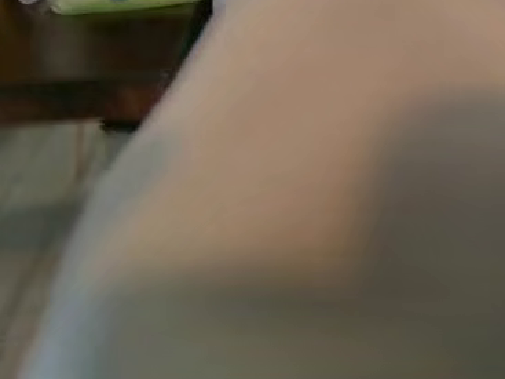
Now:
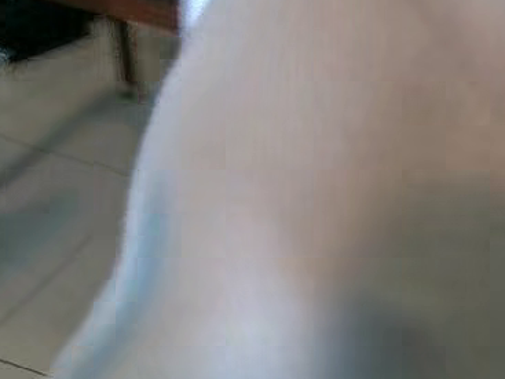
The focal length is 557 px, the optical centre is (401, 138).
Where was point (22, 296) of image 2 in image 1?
out of view
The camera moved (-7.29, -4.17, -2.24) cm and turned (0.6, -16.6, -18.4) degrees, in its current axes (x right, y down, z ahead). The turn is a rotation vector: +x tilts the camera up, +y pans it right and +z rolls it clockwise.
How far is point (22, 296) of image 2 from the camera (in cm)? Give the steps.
In image 1: out of view, so can't triangulate
Depth by eye ≈ 112.3 cm
